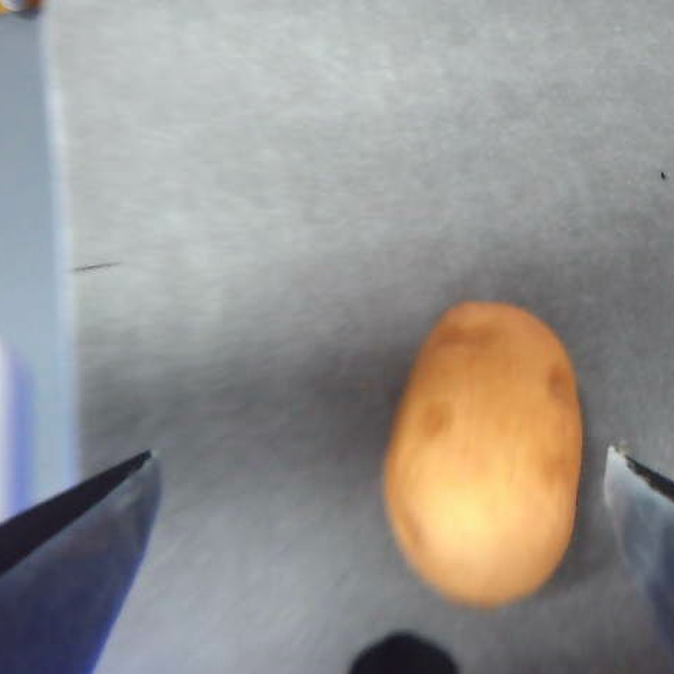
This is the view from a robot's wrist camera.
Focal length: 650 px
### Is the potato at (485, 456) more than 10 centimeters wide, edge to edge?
no

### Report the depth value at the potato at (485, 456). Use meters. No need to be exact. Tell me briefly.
The camera sees the potato at (485, 456) at a depth of 0.18 meters.

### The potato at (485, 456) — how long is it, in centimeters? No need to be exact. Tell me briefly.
The true length of the potato at (485, 456), not its pixel size, is 9 centimeters.

